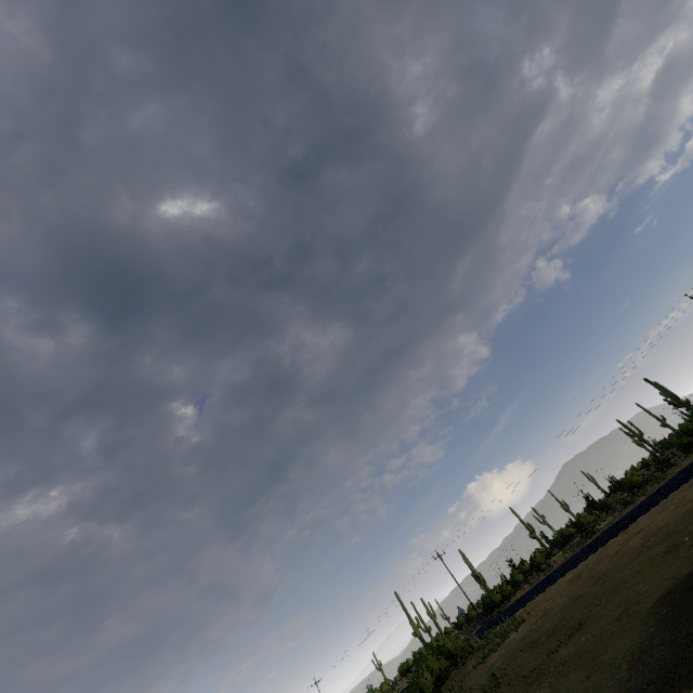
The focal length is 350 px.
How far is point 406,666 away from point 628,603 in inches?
2687

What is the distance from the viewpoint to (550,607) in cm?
1928

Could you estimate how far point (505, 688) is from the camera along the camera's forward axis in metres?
13.7

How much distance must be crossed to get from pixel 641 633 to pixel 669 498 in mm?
15449

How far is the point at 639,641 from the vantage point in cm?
853

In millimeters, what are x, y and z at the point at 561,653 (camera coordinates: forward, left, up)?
(12102, -7507, -10721)

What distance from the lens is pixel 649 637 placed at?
8.34 m

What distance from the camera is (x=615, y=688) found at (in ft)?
24.8

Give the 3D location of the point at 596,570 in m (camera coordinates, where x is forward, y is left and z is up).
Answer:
(18.84, -13.57, -12.16)

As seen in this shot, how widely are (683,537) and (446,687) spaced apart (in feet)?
52.6

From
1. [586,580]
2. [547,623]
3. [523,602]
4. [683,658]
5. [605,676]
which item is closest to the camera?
[683,658]

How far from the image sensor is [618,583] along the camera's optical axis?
13.9 meters

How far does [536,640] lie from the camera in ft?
52.9

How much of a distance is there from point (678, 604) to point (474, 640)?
20.7 m

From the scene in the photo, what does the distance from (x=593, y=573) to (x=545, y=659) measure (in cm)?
821

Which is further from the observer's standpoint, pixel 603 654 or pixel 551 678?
pixel 551 678

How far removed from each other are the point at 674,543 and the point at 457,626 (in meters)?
55.2

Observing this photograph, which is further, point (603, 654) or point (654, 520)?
point (654, 520)

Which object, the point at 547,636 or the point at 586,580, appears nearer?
the point at 547,636

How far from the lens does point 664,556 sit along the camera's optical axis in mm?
12750

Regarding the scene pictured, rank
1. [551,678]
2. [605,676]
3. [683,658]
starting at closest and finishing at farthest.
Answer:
[683,658], [605,676], [551,678]

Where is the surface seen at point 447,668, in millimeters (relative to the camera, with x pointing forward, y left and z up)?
(23062, -6739, -21441)

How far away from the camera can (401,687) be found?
4953cm
